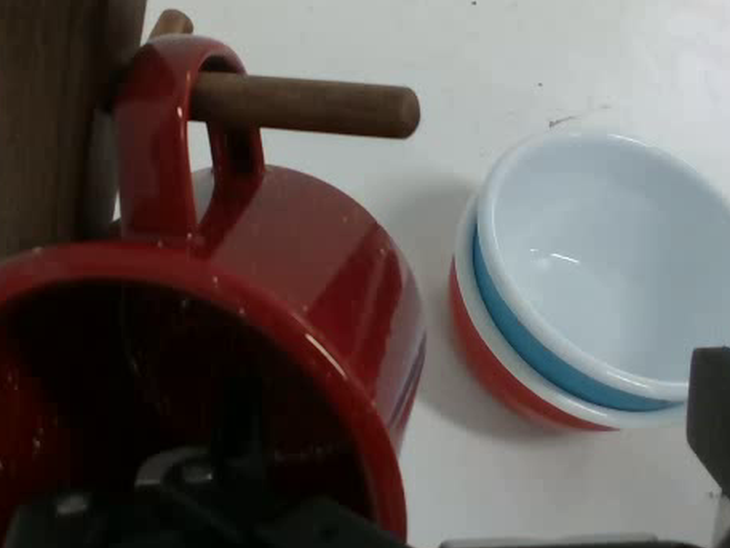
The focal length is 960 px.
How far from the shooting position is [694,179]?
0.487 m

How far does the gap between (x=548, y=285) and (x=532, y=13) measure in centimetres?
23.4

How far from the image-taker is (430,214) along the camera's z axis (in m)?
0.546

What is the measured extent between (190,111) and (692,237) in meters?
0.363

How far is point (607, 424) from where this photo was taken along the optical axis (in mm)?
431

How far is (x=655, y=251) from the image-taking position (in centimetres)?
49.9

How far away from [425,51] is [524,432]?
0.251 metres

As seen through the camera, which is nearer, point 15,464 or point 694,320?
point 15,464

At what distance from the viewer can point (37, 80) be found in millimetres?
182

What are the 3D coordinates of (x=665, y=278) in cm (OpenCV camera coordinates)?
(15.0, 0.2, 49.4)

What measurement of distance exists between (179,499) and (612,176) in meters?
0.401

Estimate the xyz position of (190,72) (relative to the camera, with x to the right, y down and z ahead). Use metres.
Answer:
(-0.033, -0.038, 0.181)

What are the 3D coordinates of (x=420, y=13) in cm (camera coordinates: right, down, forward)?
(3.5, -16.7, 62.2)

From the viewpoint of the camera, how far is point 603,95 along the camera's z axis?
2.107ft

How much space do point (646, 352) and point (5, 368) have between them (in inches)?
13.94

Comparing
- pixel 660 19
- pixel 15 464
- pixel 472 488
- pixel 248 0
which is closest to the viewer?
pixel 15 464

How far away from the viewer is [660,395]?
1.340ft

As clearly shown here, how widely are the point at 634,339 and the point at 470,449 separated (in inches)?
3.94

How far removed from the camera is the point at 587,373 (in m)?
0.406

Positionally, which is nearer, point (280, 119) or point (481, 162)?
point (280, 119)

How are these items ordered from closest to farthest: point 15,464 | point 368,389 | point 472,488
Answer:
1. point 368,389
2. point 15,464
3. point 472,488

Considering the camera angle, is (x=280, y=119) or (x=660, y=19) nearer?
(x=280, y=119)

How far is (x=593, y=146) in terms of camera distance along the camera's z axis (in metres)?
0.485
